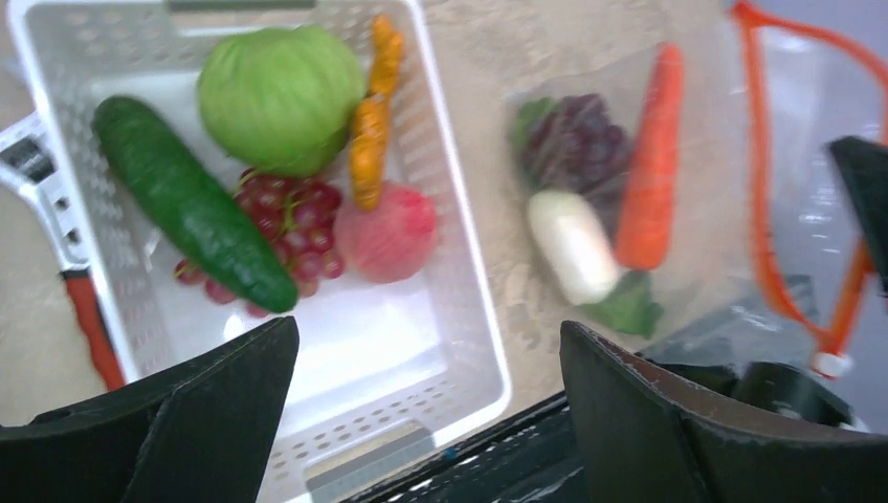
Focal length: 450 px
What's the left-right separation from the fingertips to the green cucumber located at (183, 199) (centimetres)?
Close to 14.1 centimetres left.
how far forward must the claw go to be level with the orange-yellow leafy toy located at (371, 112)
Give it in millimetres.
Still 154 millimetres.
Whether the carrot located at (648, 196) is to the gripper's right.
yes
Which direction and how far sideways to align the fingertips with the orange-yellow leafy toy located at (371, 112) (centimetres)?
3.8 centimetres left, more or less.
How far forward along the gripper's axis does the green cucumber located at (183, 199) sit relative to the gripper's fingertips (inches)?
4.2 inches forward.
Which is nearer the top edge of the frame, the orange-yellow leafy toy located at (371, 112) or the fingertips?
The orange-yellow leafy toy located at (371, 112) is closer to the top edge than the fingertips.
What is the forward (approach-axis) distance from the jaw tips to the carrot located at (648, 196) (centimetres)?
18.8 centimetres forward.
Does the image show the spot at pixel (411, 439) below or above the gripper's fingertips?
In the image, the spot at pixel (411, 439) is below the gripper's fingertips.
